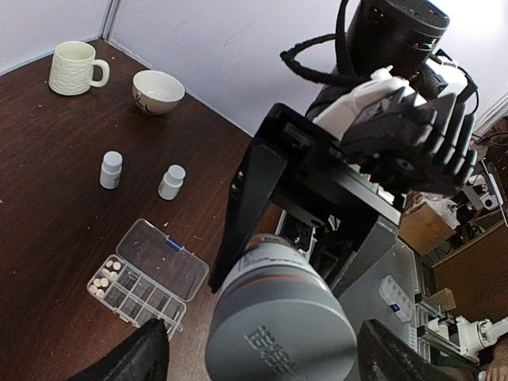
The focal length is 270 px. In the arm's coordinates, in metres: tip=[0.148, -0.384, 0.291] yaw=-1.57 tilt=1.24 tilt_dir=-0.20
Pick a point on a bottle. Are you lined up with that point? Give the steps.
Bottle: pixel (173, 178)
Spot straight below the gripper: (264, 337)
Offset right in the picture: about -0.039 m
Offset up in the picture: about 0.274 m
Picture right, in the arm's axes = (cos(yaw), sin(yaw)) = (cos(-1.57), sin(-1.57)) = (0.001, -1.000)
Picture up, in the arm's axes = (-sin(yaw), cos(yaw)) = (1.000, 0.001)
Move = offset right * picture right + offset up * picture up = -0.039 * (0.001, -1.000) + 0.274 * (1.000, 0.001) = (0.274, 0.039) m
Goal = tip + move = (0.148, -0.384) + (0.274, 0.039) = (0.422, -0.345) m
Distance to move = sqrt(0.274^2 + 0.039^2) = 0.277 m
Lined up (within 0.02 m)? 0.277 >= 0.02, so no
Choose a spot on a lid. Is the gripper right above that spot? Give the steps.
Lid: pixel (154, 253)
Spot straight below the gripper: (264, 337)
Offset right in the picture: about -0.029 m
Offset up in the picture: about 0.169 m
Picture right, in the arm's axes = (cos(yaw), sin(yaw)) = (cos(-1.57), sin(-1.57)) = (0.001, -1.000)
Picture up, in the arm's axes = (-sin(yaw), cos(yaw)) = (1.000, 0.001)
Move = offset right * picture right + offset up * picture up = -0.029 * (0.001, -1.000) + 0.169 * (1.000, 0.001) = (0.169, 0.029) m
Goal = tip + move = (0.148, -0.384) + (0.169, 0.029) = (0.317, -0.355) m
Distance to move = sqrt(0.169^2 + 0.029^2) = 0.171 m
Lined up (within 0.02 m)? 0.171 >= 0.02, so no
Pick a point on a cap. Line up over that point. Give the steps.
Cap: pixel (112, 162)
Spot straight below the gripper: (264, 337)
Offset right in the picture: about -0.136 m
Offset up in the picture: about 0.253 m
Picture right, in the arm's axes = (cos(yaw), sin(yaw)) = (cos(-1.57), sin(-1.57)) = (0.001, -1.000)
Picture up, in the arm's axes = (-sin(yaw), cos(yaw)) = (1.000, 0.001)
Move = offset right * picture right + offset up * picture up = -0.136 * (0.001, -1.000) + 0.253 * (1.000, 0.001) = (0.253, 0.136) m
Goal = tip + move = (0.148, -0.384) + (0.253, 0.136) = (0.401, -0.248) m
Distance to move = sqrt(0.253^2 + 0.136^2) = 0.287 m
Lined up to begin with (within 0.02 m)? 0.287 >= 0.02, so no
